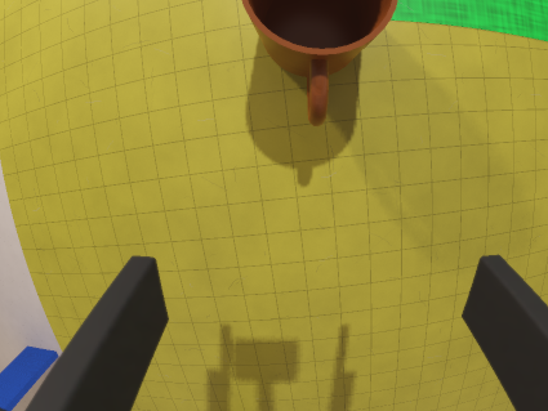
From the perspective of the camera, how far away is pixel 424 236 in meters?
0.28

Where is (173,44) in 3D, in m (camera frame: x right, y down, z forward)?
(-0.083, -0.131, 0.249)

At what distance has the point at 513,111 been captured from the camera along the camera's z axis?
24.1 cm

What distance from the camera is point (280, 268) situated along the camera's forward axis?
29.3cm

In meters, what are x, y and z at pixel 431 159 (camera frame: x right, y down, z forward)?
(0.130, -0.038, 0.259)

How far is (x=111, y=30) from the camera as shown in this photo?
0.25 meters

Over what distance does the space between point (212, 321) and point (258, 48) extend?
249mm

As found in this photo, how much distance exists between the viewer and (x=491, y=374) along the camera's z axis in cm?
31.6

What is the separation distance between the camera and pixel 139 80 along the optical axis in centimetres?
25.8

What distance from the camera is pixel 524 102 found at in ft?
0.78

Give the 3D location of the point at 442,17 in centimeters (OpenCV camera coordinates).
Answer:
(13.9, -15.4, 22.6)

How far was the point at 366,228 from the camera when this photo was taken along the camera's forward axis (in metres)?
0.28

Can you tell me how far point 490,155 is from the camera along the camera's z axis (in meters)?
0.25
